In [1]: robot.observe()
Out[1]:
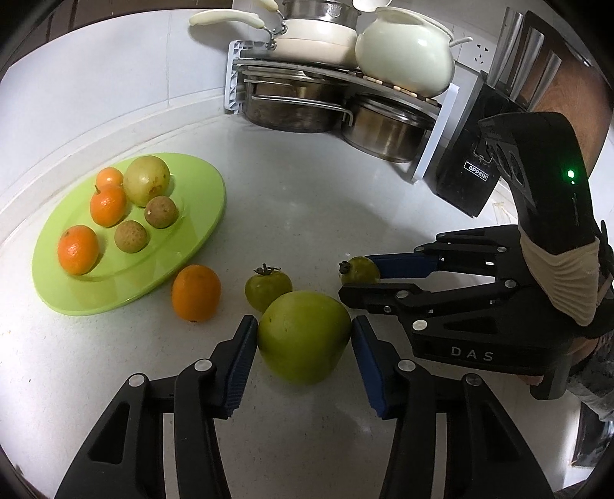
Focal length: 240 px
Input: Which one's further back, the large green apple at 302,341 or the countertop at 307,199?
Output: The countertop.
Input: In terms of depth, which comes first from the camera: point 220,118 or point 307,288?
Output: Point 307,288.
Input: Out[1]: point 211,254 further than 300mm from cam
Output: No.
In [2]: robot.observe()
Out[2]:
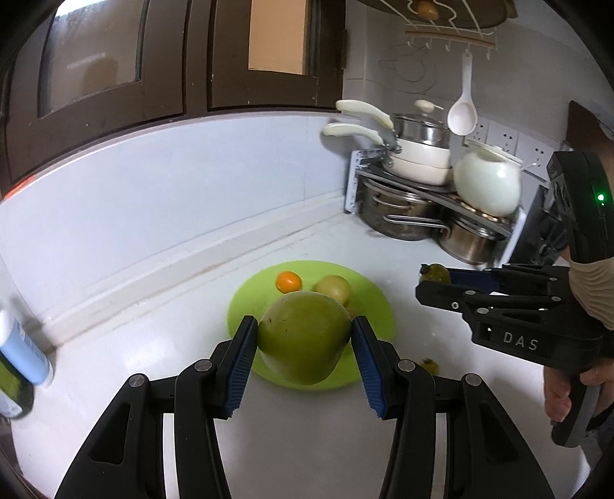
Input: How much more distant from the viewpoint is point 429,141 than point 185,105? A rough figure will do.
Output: 104mm.
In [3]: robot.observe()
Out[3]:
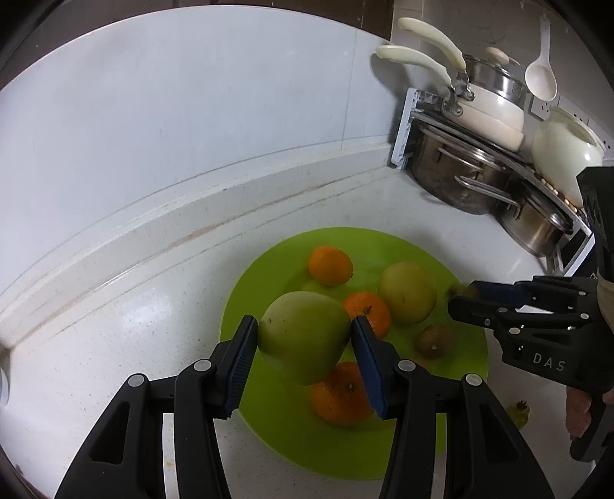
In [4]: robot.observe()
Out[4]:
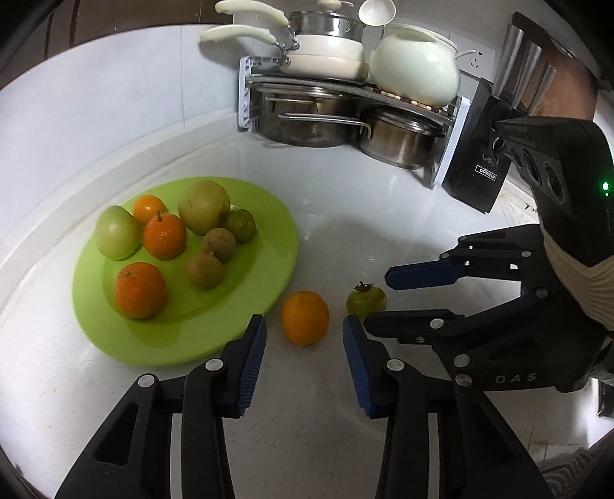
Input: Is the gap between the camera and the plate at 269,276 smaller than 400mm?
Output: Yes.
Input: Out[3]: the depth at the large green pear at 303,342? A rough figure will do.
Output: 98mm.
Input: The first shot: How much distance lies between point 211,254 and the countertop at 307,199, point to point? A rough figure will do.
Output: 119mm.
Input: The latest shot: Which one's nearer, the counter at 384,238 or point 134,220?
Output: Point 134,220.
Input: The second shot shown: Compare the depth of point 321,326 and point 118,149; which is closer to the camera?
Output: Point 321,326.
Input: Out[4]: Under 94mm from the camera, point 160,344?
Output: No.
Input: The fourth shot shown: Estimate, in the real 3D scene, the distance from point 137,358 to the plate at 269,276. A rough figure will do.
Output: 111mm.
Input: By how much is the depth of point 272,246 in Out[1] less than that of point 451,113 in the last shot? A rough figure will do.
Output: 94mm.
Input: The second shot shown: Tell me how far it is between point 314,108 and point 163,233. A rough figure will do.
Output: 429mm.
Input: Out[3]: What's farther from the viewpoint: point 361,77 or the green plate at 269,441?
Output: Point 361,77.
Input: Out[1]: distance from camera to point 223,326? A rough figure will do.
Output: 140mm.
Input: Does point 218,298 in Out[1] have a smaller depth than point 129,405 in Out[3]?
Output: No.
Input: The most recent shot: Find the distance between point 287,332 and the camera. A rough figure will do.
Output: 143mm.
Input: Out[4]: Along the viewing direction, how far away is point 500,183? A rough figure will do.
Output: 280mm.
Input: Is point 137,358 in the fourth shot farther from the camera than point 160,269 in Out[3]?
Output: No.
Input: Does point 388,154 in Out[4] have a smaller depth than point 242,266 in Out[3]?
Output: No.
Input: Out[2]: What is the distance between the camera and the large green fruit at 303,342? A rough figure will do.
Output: 97mm.
